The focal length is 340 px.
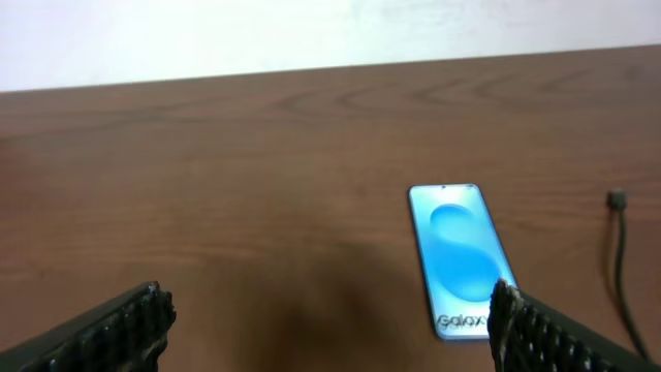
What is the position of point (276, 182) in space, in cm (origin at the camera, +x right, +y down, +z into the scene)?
(-6.4, -0.4, 38.0)

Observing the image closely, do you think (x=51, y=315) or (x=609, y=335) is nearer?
(x=609, y=335)

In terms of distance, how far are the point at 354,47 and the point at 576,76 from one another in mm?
344

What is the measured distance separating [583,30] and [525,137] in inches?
11.39

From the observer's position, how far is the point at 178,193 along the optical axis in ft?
1.223

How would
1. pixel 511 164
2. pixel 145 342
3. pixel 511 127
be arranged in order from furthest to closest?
pixel 511 127
pixel 511 164
pixel 145 342

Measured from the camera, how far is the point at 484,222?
1.048ft

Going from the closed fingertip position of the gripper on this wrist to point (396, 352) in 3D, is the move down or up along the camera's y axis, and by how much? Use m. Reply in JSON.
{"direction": "down", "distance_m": 0.093}

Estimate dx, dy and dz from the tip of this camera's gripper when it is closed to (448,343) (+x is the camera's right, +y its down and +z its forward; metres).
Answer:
(0.090, 0.087, 0.161)

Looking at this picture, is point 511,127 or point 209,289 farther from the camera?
point 511,127

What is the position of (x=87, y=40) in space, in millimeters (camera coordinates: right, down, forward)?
(-367, -217, 495)

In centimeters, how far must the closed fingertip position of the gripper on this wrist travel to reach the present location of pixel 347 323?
19.0

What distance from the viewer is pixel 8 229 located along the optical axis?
13.67 inches

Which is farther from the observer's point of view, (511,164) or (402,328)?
(511,164)

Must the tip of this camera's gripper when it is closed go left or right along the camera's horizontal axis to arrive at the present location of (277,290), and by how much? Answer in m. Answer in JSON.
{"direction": "left", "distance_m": 0.048}

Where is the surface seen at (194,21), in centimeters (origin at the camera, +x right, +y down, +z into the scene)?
(-20.2, -24.1, 48.6)

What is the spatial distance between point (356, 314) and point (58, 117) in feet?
1.692

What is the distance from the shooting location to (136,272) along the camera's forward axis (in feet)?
1.008

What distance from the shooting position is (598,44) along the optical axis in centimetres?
56.5

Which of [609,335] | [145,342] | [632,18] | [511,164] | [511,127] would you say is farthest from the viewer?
[632,18]

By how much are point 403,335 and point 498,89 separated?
0.395 metres

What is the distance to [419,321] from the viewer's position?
10.56 inches

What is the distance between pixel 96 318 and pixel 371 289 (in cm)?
24.0

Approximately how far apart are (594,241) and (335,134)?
0.295m

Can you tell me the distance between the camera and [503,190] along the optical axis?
359mm

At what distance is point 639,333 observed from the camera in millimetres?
256

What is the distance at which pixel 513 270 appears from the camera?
0.295 m
